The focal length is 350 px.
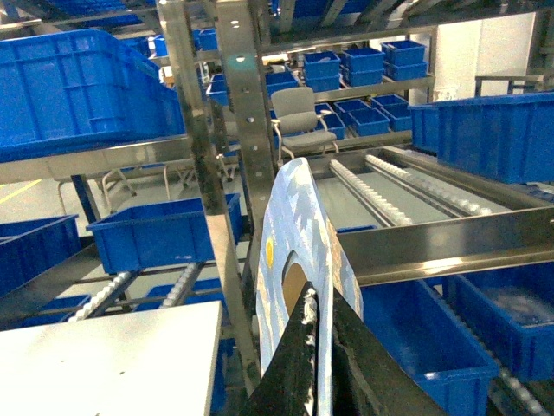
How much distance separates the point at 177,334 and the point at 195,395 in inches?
6.00

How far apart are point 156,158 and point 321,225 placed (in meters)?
0.549

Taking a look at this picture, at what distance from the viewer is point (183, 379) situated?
568 millimetres

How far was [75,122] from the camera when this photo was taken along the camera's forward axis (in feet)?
1.873

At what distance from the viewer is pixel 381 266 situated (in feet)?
1.981

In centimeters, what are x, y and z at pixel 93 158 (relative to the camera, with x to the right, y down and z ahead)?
(-31.7, -9.6, 58.0)

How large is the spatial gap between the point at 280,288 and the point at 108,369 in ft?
1.993

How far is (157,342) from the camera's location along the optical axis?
652 millimetres

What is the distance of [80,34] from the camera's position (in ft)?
1.781

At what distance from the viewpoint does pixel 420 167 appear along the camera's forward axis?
109.6 centimetres

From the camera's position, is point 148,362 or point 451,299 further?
point 451,299

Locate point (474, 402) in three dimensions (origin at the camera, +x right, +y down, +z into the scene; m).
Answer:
(0.436, 0.427, 0.789)

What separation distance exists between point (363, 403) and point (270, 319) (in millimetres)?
101

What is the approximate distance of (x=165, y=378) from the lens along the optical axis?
0.574m

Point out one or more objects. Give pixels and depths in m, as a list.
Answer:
- table [112, 364]: 0.616 m

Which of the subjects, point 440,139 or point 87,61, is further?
point 440,139

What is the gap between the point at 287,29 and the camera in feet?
3.866

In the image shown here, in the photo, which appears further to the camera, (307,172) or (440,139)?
(440,139)
